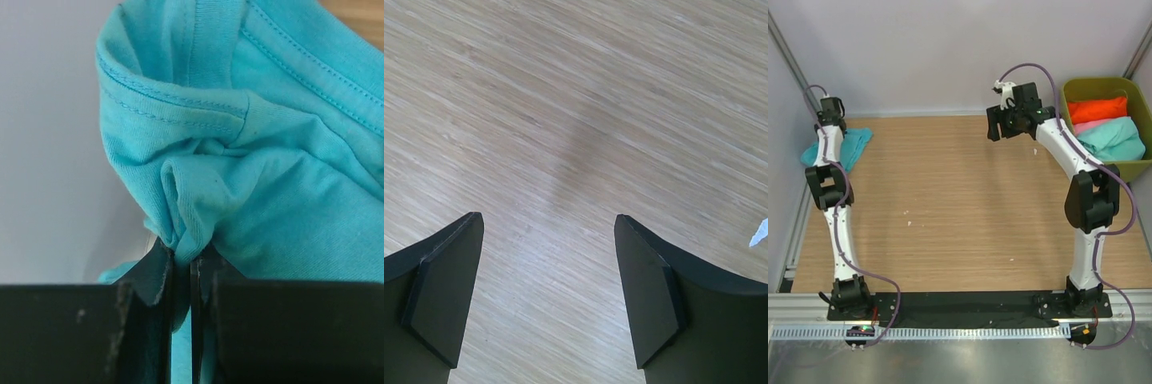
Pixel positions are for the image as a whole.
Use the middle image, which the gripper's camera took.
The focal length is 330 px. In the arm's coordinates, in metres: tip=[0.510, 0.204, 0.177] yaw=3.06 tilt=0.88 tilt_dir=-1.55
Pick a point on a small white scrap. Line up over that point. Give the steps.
Small white scrap: pixel (759, 232)
Where the gripper would land: (570, 202)
Offset right in the image: about 0.165 m
Offset up in the image: about -0.025 m
Image right, in the arm's axes = (cos(yaw), sin(yaw)) = (cos(3.06), sin(3.06)) = (-0.997, 0.082)
Image up, in the arm's axes = (-sin(yaw), cos(yaw)) = (-0.082, -0.997)
Move = offset right * image right + offset up * image up = 0.165 * (-0.997, 0.082) + (-0.025) * (-0.082, -0.997) = (-0.162, 0.038) m
Goal = tip + move = (0.510, 0.204) + (-0.162, 0.038) = (0.348, 0.242) m
Length of the move = sqrt((-0.162)^2 + 0.038^2) = 0.166 m
Lined up before the move (within 0.02 m)? 0.166 >= 0.02, so no
